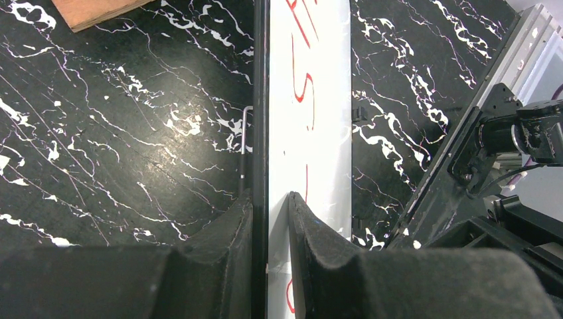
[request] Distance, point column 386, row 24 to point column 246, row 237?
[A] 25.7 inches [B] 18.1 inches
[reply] [B] 18.1 inches
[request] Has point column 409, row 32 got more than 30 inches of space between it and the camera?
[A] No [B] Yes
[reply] [A] No
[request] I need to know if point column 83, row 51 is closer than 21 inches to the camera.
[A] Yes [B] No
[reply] [A] Yes
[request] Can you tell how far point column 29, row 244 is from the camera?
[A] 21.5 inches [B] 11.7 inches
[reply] [B] 11.7 inches
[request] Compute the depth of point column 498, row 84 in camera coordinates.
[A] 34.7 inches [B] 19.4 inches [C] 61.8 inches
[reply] [B] 19.4 inches
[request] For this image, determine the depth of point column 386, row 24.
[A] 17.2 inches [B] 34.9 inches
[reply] [A] 17.2 inches
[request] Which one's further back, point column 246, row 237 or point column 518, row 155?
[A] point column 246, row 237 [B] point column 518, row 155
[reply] [B] point column 518, row 155
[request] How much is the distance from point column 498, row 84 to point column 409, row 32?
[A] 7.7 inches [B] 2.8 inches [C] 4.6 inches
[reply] [A] 7.7 inches
